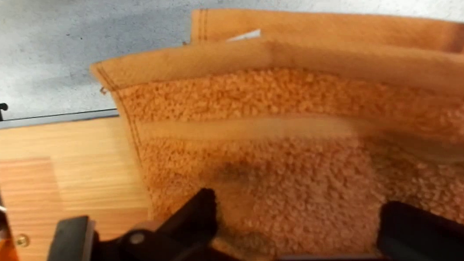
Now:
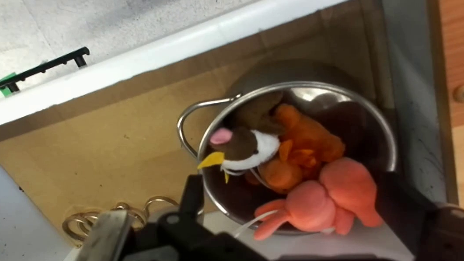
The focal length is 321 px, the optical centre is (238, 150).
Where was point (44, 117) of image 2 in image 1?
out of view
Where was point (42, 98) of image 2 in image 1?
out of view
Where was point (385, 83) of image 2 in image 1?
hidden
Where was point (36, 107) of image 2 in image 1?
out of view
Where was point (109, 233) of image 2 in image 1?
on the gripper
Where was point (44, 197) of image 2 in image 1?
out of view
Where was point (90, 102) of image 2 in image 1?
out of view
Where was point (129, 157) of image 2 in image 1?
out of view
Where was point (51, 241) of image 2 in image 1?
out of view
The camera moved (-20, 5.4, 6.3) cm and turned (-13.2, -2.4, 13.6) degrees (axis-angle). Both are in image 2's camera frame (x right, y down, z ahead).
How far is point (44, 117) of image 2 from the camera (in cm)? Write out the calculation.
Match in image 1: out of view, so can't triangulate
Depth ~ 26.0 cm
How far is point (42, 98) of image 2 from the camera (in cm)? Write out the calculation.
Match in image 1: out of view, so can't triangulate
Depth ~ 17.0 cm
